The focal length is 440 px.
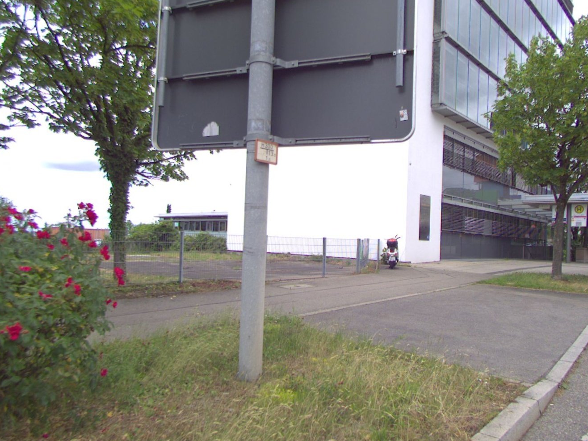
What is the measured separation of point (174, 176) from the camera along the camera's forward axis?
35.5 ft

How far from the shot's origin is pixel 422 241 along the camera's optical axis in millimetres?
19984

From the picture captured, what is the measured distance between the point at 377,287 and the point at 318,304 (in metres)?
3.07

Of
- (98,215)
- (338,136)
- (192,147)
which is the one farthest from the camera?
(192,147)

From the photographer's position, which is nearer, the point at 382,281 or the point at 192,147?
the point at 192,147

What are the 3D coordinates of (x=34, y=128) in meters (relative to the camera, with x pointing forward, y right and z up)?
(8.34, -4.84, 1.65)

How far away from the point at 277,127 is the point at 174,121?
47.1 inches

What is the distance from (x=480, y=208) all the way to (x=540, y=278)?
472 inches

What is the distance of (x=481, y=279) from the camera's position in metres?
13.0

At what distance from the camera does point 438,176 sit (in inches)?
832

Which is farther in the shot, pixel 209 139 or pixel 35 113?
pixel 35 113

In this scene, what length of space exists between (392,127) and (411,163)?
16.0 metres

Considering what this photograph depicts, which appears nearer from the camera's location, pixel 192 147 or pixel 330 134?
pixel 330 134

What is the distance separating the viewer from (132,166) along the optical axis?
388 inches

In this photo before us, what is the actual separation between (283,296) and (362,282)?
3.37 metres

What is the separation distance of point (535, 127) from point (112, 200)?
11522mm

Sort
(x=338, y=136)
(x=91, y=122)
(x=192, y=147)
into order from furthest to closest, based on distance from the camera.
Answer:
1. (x=91, y=122)
2. (x=192, y=147)
3. (x=338, y=136)

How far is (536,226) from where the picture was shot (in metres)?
32.3

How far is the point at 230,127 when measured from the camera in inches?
180

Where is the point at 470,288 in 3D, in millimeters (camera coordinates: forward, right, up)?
(11222, 4487, -1678)

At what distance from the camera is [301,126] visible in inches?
168

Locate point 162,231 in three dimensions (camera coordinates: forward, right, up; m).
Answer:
(9.31, -2.76, -0.22)

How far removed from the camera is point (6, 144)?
8.14m
